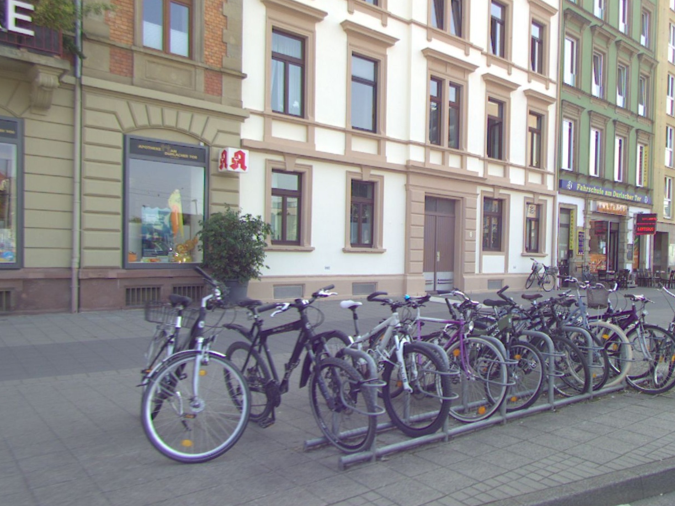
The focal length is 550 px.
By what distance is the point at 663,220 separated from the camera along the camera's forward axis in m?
28.1

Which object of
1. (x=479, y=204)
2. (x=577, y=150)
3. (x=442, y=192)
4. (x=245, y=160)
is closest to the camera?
(x=245, y=160)

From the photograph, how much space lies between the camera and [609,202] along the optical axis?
24067mm

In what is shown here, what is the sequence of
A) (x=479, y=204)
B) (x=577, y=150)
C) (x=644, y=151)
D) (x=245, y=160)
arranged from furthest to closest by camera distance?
(x=644, y=151) → (x=577, y=150) → (x=479, y=204) → (x=245, y=160)

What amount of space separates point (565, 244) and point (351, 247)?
1188 centimetres

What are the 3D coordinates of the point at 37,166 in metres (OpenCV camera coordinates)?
(-5.72, -1.59, 11.02)

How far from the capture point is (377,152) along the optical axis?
16.2m

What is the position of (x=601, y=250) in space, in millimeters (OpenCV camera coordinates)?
(12622, -136, 25354)

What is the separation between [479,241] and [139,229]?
11.4 metres

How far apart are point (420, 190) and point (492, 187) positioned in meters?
3.91

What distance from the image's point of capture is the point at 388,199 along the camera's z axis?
16515 mm

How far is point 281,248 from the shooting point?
46.8 feet

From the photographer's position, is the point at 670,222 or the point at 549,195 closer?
the point at 549,195

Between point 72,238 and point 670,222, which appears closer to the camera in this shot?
point 72,238

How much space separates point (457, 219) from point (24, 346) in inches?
544

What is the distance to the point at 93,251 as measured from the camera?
11.5 metres

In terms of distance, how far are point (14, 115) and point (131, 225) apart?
3.04m

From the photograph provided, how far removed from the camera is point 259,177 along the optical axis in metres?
13.9

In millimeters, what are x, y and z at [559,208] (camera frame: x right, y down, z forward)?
(9162, -1777, 22023)

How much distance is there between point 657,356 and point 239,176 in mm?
10093

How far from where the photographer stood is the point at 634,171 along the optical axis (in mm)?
26136

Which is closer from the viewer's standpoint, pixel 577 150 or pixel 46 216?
pixel 46 216

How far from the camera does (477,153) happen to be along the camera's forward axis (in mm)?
18629
